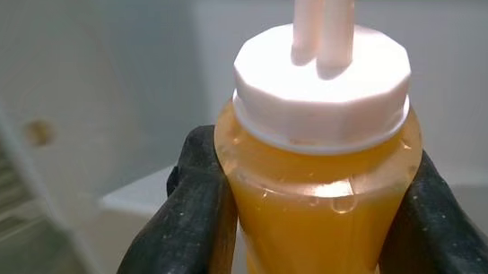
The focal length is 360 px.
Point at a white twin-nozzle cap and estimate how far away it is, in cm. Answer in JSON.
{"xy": [322, 80], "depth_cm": 6.1}
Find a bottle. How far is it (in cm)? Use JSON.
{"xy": [318, 133], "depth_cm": 6.1}
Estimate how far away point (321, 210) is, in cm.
6.3
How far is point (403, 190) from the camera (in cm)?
6.6
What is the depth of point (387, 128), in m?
0.064
